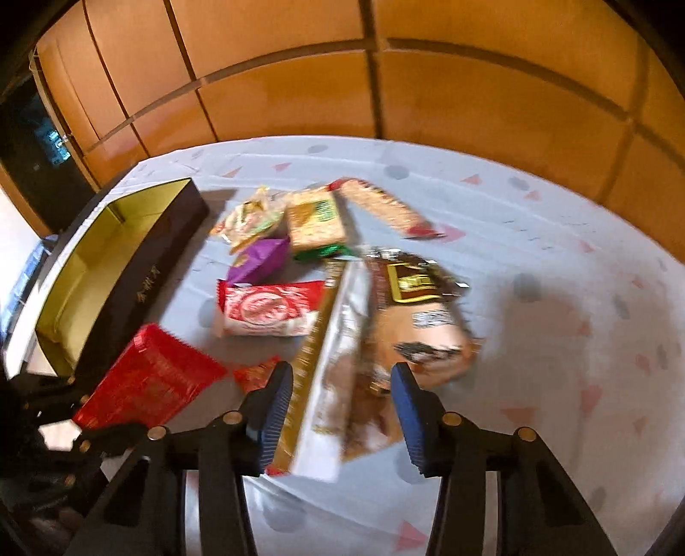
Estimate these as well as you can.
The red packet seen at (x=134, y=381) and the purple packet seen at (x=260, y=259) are 12.6 cm apart.
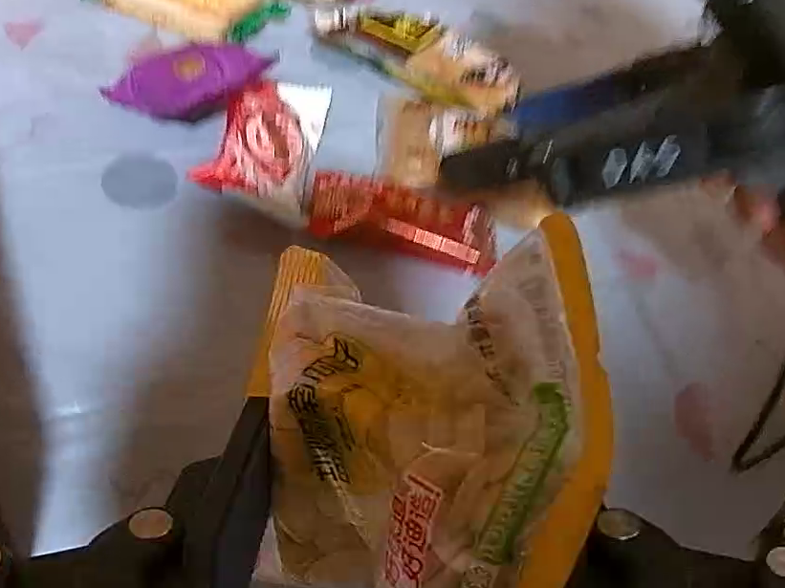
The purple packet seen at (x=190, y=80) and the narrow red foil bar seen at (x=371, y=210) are 9.5 cm apart.
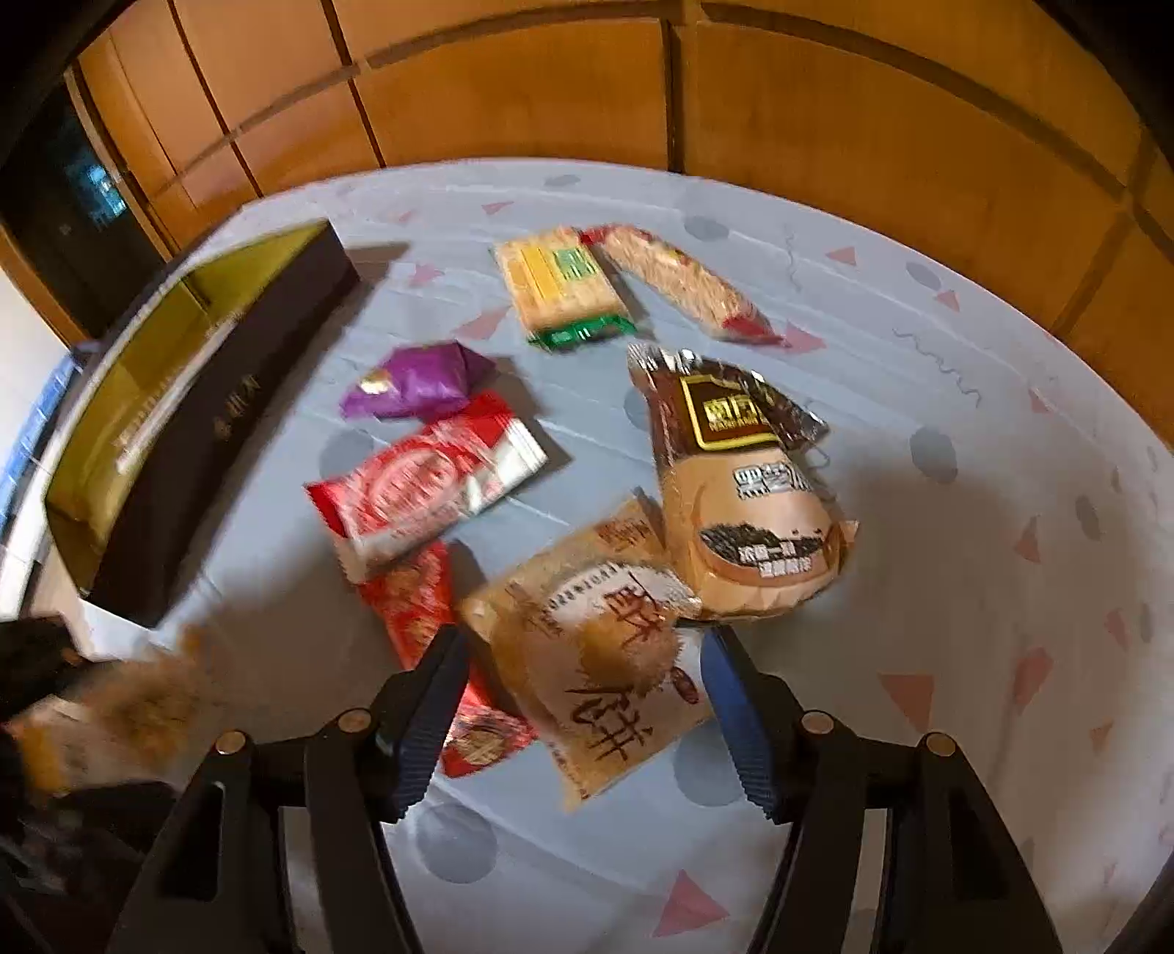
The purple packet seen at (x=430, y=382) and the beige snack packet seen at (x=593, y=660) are 11.8 cm apart.
